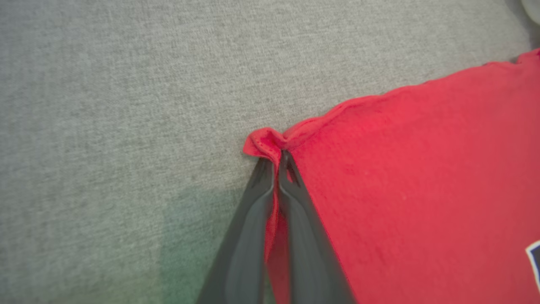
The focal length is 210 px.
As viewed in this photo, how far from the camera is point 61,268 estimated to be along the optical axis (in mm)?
66

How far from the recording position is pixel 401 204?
10.2 cm

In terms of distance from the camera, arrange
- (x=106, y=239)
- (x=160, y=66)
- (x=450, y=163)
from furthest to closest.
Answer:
(x=450, y=163) → (x=160, y=66) → (x=106, y=239)

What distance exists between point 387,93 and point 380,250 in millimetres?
82

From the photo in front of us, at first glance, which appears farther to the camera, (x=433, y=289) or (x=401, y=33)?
(x=401, y=33)

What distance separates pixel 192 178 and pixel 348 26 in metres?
0.119

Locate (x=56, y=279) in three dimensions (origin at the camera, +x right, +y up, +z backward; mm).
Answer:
(-72, -45, -65)

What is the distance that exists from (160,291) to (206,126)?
6.3cm

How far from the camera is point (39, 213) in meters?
0.068

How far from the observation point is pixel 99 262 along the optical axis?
69mm

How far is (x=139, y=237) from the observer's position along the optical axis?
7.3 centimetres

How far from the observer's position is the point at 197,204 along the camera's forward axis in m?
0.079

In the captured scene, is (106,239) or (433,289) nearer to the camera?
(106,239)

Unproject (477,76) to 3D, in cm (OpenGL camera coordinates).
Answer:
(13.7, 4.6, -12.9)

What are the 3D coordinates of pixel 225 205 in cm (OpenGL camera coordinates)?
(-1.7, -2.3, -8.1)

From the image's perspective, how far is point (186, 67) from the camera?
0.094 metres

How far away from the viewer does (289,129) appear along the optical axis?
9.8 cm

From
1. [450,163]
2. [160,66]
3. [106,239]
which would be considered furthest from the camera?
[450,163]

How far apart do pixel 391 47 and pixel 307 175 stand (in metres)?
0.095

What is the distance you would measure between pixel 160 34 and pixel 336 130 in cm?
9.7

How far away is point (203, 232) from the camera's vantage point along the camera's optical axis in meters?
0.078

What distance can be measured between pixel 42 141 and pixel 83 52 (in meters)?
0.041

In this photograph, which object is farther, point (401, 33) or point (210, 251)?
point (401, 33)
